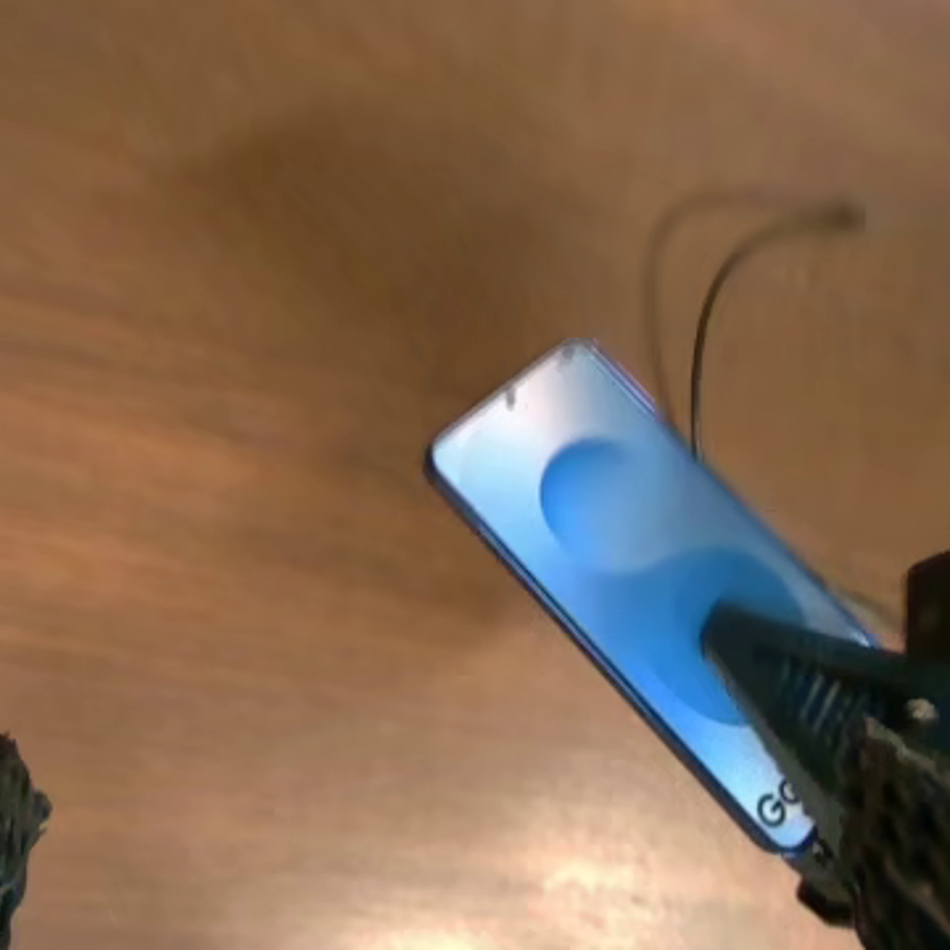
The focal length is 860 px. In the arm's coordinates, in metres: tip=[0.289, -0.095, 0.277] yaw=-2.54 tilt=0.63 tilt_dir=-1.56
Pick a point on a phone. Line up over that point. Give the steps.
Phone: at (610, 518)
Spot straight below the gripper: (185, 590)
Error right in the picture ≈ 0.111 m
Error up in the picture ≈ 0.031 m
Picture right, in the arm's axes = (cos(yaw), sin(yaw)) = (cos(-2.54), sin(-2.54)) = (-0.824, -0.566)
Picture up, in the arm's axes = (-sin(yaw), cos(yaw)) = (0.566, -0.824)
Move = error right × picture right + error up × picture up = 0.111 × (-0.824, -0.566) + 0.031 × (0.566, -0.824) = (-0.074, -0.088) m
Target = tip + move = (0.289, -0.095) + (-0.074, -0.088) = (0.215, -0.183) m
Distance to move = √((-0.074)² + (-0.088)²) = 0.115 m
Lined up before moving (within 0.02 m)? 0.115 ≥ 0.02, so no
